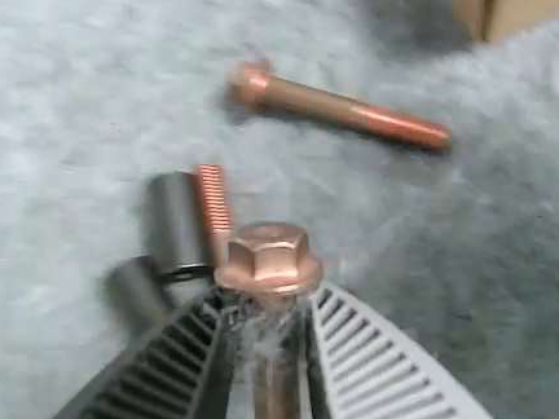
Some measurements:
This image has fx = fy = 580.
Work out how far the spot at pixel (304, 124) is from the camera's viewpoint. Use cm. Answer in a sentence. The camera depth at the spot at pixel (304, 124) is 20.2 centimeters.
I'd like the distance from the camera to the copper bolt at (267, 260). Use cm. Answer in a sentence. The copper bolt at (267, 260) has a depth from the camera of 10.9 centimeters.
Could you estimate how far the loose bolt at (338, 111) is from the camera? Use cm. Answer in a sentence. The distance from the camera to the loose bolt at (338, 111) is 19.2 centimeters.
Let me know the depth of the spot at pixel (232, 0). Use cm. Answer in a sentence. The camera sees the spot at pixel (232, 0) at a depth of 22.2 centimeters.
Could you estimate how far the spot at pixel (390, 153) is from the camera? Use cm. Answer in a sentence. The camera depth at the spot at pixel (390, 153) is 19.2 centimeters.
